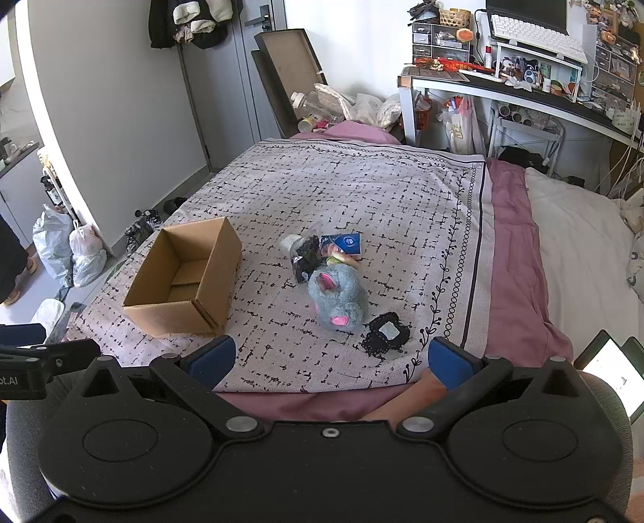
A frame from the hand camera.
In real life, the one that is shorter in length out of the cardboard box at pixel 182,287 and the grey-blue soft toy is the grey-blue soft toy.
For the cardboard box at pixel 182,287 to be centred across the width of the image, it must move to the right.
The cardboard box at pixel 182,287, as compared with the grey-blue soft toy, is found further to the left in the image.
